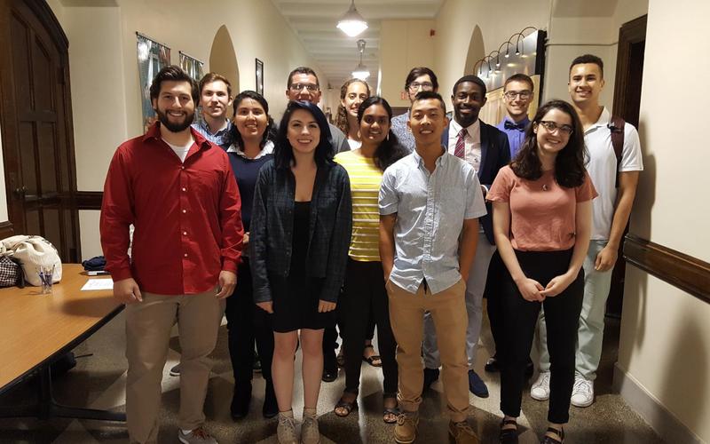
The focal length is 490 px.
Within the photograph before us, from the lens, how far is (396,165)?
7.10ft

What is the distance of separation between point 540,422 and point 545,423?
0.02 m

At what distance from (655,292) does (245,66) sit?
601 centimetres

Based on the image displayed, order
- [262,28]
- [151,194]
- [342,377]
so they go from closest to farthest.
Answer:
[151,194]
[342,377]
[262,28]

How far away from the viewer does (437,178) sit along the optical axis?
209 centimetres

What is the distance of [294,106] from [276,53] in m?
7.32

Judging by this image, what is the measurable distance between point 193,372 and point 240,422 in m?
0.47

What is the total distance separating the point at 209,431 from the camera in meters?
2.40

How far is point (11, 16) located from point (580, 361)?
410cm

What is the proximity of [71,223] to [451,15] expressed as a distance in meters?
6.23

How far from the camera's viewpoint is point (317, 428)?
229 cm

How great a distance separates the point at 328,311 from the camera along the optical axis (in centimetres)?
220

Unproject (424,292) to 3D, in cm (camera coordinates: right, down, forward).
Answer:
(30, 30, 211)

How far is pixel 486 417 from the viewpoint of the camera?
255 cm

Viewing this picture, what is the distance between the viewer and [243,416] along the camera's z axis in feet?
8.23

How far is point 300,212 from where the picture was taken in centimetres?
214

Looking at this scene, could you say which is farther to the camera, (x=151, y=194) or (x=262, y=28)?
(x=262, y=28)

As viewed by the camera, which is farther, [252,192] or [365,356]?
[365,356]

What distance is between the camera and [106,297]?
2393mm

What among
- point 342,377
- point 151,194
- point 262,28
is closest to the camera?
point 151,194

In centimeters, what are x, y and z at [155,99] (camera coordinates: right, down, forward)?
(-83, -51, 203)

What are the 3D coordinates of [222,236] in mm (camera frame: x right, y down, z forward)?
(-594, 66, 2188)

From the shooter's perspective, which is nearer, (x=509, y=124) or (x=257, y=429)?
(x=257, y=429)
